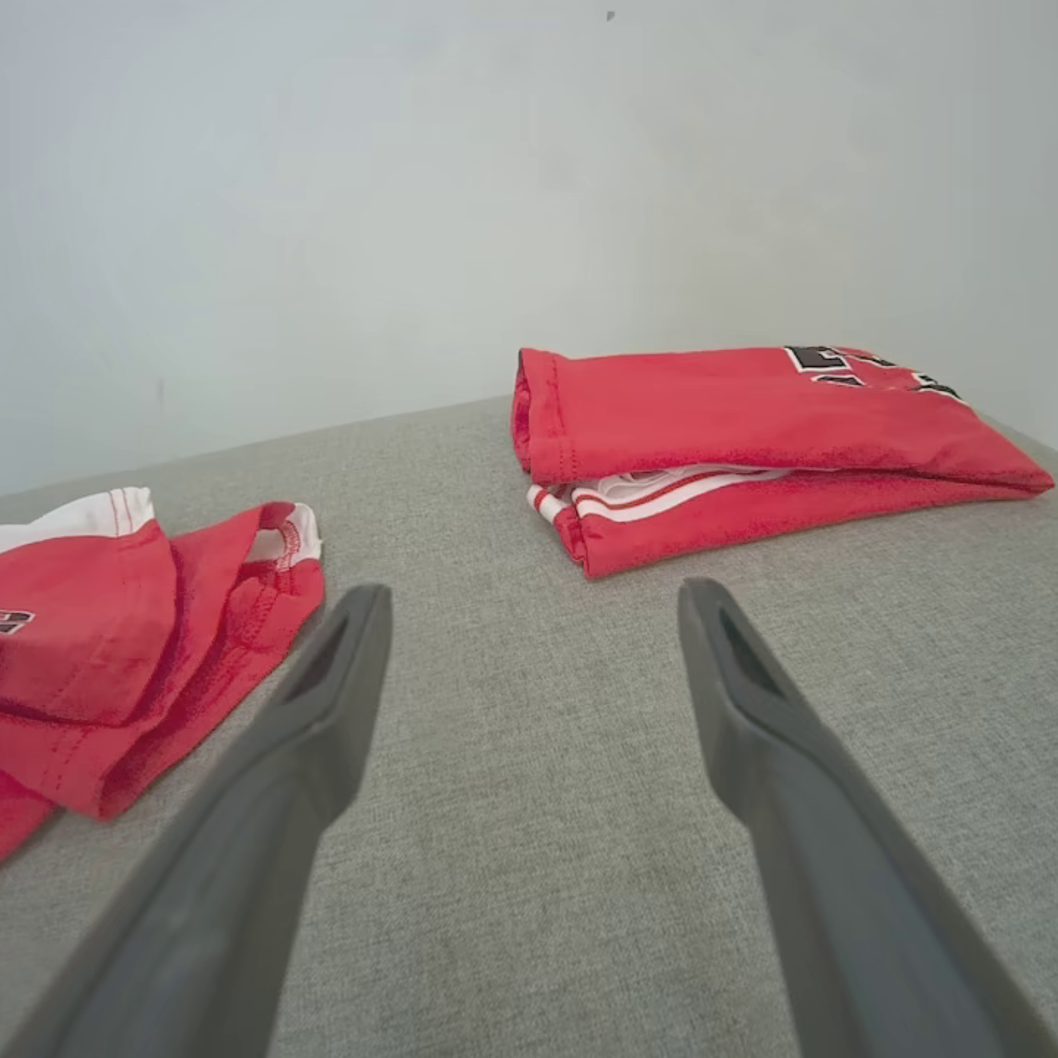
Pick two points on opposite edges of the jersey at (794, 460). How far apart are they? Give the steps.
True size: about 21.3 cm
Edge pixels: (519, 464), (1031, 458)
Size in pixels = sqrt((1031 - 519)^2 + (464 - 458)^2) = 512 px
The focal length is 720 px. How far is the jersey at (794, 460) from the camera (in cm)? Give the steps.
Depth = focal length * true size / size in pixels = 720 * 21.3 / 512 = 30.0 cm
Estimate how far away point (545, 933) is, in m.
0.168
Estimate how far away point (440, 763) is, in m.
0.205
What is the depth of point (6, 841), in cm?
18.6
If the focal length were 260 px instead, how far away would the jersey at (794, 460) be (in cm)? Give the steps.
Depth = focal length * true size / size in pixels = 260 * 21.3 / 512 = 10.8 cm
